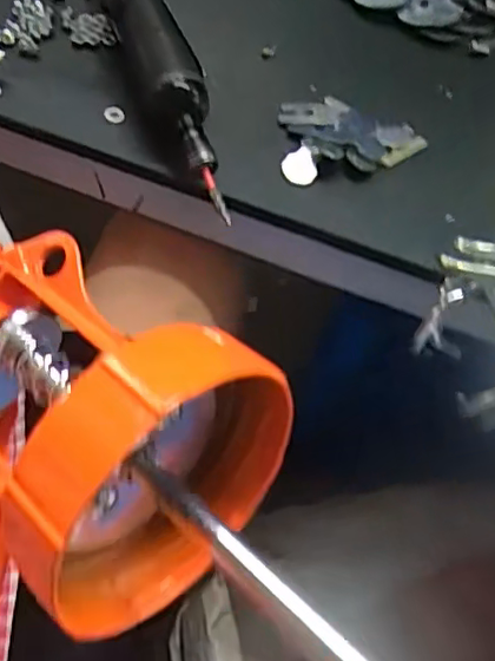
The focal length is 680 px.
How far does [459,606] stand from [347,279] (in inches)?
17.89

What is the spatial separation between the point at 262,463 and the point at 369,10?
44.3cm

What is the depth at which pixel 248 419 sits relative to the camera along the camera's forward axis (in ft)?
0.513

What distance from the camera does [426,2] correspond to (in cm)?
50.2

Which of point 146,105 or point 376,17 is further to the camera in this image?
point 376,17

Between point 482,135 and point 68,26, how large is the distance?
288mm

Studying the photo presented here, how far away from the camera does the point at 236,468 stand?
0.535 feet

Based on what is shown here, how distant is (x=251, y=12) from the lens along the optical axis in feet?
1.603

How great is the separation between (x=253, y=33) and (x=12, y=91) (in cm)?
17.4

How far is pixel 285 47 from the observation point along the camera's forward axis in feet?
1.586

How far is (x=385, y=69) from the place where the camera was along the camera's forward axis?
1.569ft

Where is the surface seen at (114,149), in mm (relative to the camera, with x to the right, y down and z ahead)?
(-84, -115, 422)

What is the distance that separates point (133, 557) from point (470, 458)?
51.8 centimetres

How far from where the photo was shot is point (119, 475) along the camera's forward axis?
14.3cm

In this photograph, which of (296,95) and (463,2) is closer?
(296,95)

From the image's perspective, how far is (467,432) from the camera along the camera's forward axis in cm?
62.7

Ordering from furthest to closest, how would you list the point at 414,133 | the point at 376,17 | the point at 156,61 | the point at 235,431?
the point at 376,17, the point at 414,133, the point at 156,61, the point at 235,431

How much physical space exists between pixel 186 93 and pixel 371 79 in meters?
0.142

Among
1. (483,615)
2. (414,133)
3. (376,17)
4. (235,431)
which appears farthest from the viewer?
(483,615)

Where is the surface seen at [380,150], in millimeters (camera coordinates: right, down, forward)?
(82, -114, 438)

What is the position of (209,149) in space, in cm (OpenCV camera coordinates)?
(-2.3, -10.5, 39.2)

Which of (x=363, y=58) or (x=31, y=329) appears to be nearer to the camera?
(x=31, y=329)

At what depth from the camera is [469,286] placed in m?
0.373
